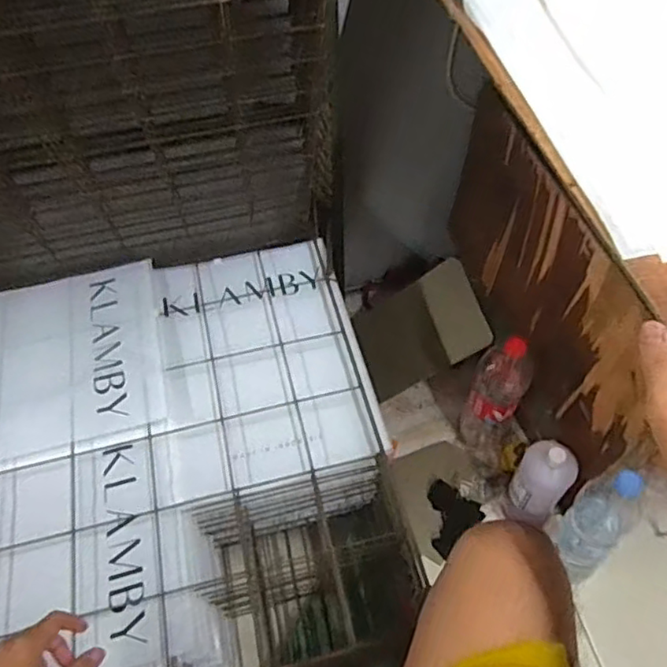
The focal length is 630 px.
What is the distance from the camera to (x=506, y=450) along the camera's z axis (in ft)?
3.800

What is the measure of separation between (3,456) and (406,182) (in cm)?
85.4

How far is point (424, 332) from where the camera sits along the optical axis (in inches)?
48.27

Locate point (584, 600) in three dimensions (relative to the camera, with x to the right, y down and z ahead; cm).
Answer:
(39.8, 42.3, 98.6)

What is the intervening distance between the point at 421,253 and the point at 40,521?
0.879 m

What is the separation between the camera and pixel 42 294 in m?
0.987

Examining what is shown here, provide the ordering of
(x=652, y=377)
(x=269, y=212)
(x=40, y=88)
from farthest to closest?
(x=269, y=212) > (x=40, y=88) > (x=652, y=377)

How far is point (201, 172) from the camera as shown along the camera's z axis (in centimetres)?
88.9

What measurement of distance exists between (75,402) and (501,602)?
2.022 ft

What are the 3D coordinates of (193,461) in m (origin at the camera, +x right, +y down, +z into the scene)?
(-0.186, 0.169, 0.831)

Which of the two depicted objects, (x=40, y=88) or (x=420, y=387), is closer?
(x=40, y=88)

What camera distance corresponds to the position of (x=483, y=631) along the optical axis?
0.505 metres

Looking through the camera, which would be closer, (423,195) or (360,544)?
(360,544)

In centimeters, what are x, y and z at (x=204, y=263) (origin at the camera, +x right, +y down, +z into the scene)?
(-20.9, -11.3, 101.7)

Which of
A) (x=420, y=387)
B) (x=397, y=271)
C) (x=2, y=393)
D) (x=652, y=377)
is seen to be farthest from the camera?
(x=397, y=271)

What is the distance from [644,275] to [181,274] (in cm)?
73.6

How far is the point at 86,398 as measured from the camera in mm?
868

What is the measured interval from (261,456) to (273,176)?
15.60 inches

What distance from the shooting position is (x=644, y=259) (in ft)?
1.474

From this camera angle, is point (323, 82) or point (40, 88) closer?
point (40, 88)

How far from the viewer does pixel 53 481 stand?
2.665ft

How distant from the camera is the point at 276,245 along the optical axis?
103.0 centimetres

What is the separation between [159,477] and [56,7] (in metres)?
0.549
